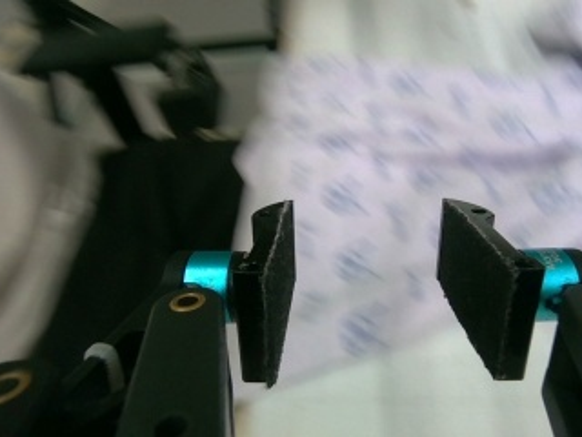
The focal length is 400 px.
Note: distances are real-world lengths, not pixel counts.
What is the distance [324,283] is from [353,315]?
2.7 centimetres

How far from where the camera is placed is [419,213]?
24.7cm

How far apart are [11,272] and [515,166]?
16.15 inches

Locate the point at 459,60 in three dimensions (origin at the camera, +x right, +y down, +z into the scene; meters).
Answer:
(0.142, -0.133, 0.320)

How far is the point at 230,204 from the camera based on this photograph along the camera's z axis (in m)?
0.456

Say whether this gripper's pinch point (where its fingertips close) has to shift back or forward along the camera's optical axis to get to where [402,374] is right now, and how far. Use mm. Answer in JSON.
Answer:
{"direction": "forward", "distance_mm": 86}

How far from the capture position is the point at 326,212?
0.264 m

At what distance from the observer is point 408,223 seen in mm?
245

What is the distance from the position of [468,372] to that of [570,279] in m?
0.141

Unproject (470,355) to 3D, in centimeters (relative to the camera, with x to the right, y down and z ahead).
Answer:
(9.2, 7.1, 19.5)

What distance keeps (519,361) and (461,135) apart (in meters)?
0.234

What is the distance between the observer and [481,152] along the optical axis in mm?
263

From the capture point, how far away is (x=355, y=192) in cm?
26.7

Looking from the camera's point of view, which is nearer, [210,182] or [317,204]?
[317,204]

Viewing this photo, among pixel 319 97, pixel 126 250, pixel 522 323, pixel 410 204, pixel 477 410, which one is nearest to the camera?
pixel 522 323

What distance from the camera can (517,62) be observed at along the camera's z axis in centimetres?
30.6

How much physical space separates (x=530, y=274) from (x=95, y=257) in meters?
0.417

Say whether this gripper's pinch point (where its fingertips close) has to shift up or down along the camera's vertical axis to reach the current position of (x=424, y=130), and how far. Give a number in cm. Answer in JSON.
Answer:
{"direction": "up", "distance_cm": 7.2}

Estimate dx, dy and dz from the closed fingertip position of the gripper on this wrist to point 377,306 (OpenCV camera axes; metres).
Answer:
(0.030, 0.043, 0.109)

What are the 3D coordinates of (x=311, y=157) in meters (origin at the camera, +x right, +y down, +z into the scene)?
(0.016, -0.045, 0.293)

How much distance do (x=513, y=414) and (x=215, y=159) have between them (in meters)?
0.401

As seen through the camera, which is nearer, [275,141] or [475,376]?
[475,376]

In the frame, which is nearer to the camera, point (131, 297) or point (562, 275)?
point (562, 275)

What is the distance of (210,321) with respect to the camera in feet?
0.217

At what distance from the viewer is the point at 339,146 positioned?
294 millimetres

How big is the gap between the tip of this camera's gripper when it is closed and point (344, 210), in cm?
15.1

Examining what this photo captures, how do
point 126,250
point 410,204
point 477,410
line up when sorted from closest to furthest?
1. point 477,410
2. point 410,204
3. point 126,250
